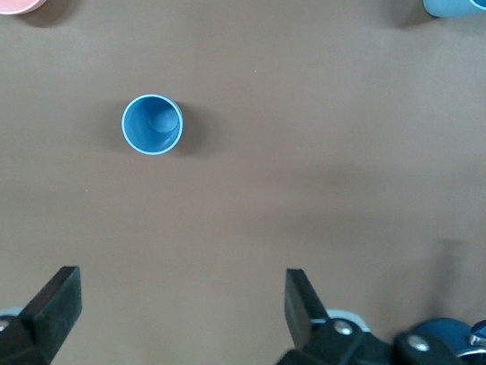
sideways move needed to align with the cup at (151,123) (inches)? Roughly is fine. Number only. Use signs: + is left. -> 3
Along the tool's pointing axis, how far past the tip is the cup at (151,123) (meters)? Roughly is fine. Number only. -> 0.40
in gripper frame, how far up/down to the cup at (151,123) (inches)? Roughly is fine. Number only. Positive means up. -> 2
